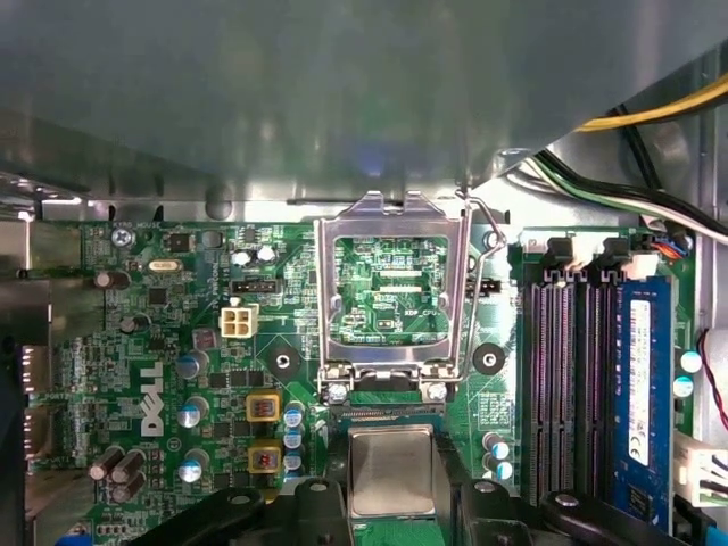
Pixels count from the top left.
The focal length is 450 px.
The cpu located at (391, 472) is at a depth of 0.154 meters.
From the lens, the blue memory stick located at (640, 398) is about 0.147 meters away.
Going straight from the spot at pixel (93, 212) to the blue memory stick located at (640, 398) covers 0.203 meters.
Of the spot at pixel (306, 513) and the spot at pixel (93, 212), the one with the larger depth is the spot at pixel (93, 212).
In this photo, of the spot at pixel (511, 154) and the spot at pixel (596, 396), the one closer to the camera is the spot at pixel (511, 154).
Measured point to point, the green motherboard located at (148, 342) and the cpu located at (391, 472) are 0.097 meters apart.
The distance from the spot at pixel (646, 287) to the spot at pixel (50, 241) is 0.191 meters.
